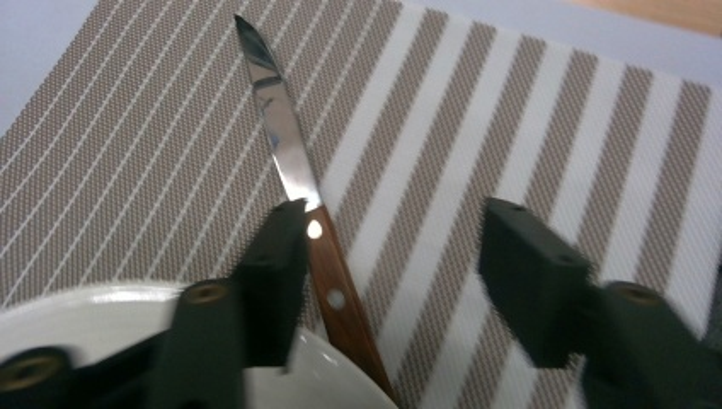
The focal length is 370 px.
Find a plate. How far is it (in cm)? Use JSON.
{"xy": [91, 319], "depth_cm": 11.3}
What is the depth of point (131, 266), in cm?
15.2
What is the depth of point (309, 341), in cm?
10.5
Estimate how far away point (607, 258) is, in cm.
13.9
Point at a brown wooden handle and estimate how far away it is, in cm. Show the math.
Pixel: (339, 302)
Endpoints: (322, 315), (359, 302)
Apparent size = sqrt((359 - 322)**2 + (315 - 302)**2) = 39 px
Real size ~ 1.5 cm
Depth = focal length * real size / apparent size = 370 * 1.5 / 39 = 14.2 cm
